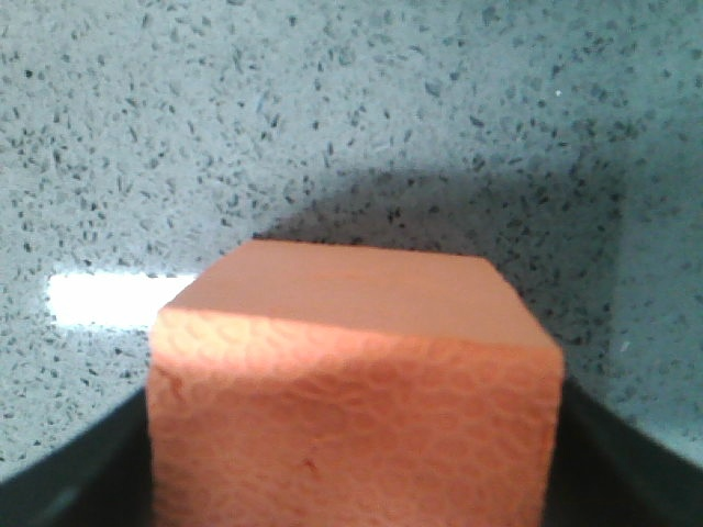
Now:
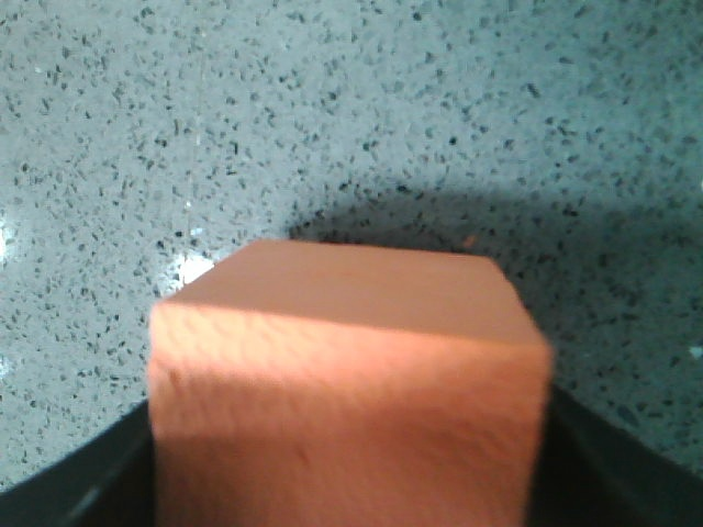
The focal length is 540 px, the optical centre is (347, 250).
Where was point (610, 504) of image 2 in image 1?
on the gripper
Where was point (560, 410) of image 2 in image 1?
on the gripper
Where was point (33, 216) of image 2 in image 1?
out of view
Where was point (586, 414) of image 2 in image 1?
on the gripper
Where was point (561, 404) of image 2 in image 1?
on the gripper
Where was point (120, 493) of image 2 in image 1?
on the gripper
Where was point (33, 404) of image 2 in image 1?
out of view
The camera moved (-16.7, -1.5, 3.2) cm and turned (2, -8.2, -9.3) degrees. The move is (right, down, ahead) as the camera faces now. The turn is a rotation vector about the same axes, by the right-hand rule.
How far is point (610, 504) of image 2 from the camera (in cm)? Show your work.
In image 1: it moves with the camera, so can't triangulate
Depth by eye: about 6.5 cm
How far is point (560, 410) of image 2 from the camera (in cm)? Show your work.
In image 1: it moves with the camera, so can't triangulate
Depth by eye: about 8.8 cm
